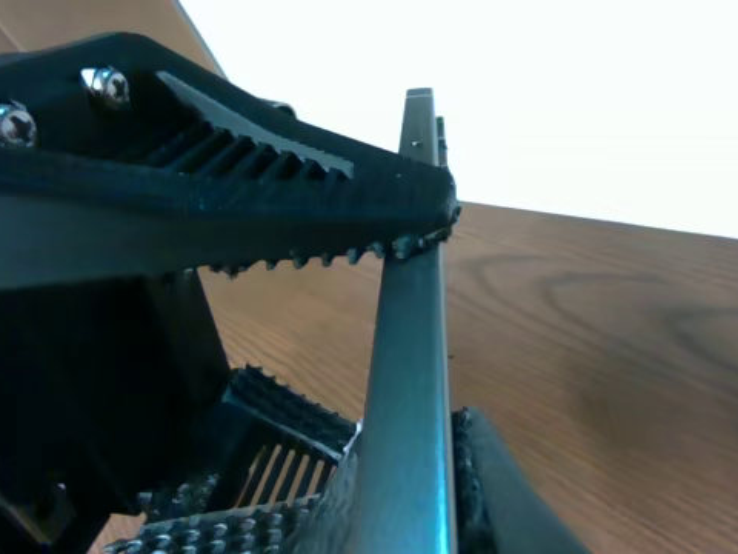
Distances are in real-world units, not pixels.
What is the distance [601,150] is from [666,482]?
0.28 m

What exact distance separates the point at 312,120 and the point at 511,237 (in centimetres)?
37.5

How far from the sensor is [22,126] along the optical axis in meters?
0.07

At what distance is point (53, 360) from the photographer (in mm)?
101

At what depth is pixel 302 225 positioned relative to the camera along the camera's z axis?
65 millimetres

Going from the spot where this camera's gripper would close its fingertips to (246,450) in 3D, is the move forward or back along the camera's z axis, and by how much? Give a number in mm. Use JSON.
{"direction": "forward", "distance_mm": 49}

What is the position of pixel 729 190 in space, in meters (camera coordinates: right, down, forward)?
(0.293, -0.071, 0.381)

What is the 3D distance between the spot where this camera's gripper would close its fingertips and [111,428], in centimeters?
7.1

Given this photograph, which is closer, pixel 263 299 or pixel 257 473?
pixel 257 473

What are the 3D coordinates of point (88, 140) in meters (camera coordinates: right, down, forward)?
(-0.044, -0.022, 0.082)

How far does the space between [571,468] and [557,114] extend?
307mm

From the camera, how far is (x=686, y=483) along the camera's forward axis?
0.960 feet

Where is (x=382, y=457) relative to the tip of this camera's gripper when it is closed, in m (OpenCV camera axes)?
(-0.005, -0.011, -0.031)

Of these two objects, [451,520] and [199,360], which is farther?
[199,360]

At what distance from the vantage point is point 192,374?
142 mm

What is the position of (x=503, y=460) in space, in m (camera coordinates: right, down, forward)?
(0.019, 0.025, 0.068)

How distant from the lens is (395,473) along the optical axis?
0.06m

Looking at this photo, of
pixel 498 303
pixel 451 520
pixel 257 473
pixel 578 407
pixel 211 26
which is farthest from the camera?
pixel 211 26

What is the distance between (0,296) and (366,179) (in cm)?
6.7

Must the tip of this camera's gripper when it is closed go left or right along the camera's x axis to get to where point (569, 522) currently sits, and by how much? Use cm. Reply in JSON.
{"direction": "right", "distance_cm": 12.2}

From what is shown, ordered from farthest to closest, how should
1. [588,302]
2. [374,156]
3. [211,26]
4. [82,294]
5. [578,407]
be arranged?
[211,26], [588,302], [578,407], [82,294], [374,156]

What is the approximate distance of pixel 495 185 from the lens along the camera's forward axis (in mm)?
575

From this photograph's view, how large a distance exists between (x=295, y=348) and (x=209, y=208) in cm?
51.5

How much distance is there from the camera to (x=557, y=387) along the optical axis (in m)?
0.38

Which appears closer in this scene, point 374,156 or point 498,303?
point 374,156

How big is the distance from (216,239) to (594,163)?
46.8 centimetres

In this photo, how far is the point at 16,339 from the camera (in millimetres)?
93
